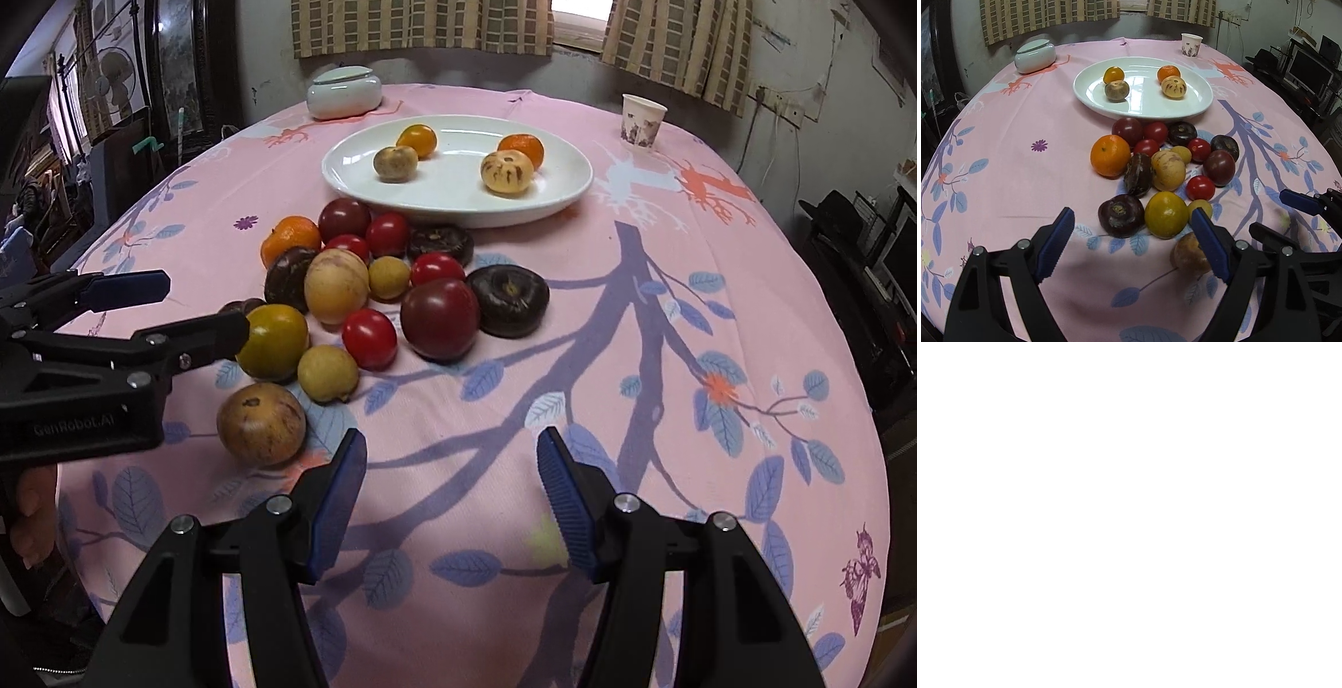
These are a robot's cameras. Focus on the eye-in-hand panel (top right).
Camera-to-white plate at 1143,107 range? Roughly is fine.
Answer:
11 inches.
Camera-to-pale lidded bowl at 1035,56 range? Roughly is fine.
Answer:
14 inches.
Camera-to-surface at 1103,178 range? Roughly is fine.
Answer:
8 inches.
Camera-to-paper cup at 1191,45 range? Roughly is fine.
Answer:
17 inches.
Camera-to-surface at 1100,286 range? Roughly is fine.
Answer:
5 inches.
Camera-to-surface at 993,143 range? Roughly is fine.
Answer:
9 inches.
Work out how far the surface at 1115,267 is from the camera's viewpoint. Roughly is fine.
Answer:
5 inches.
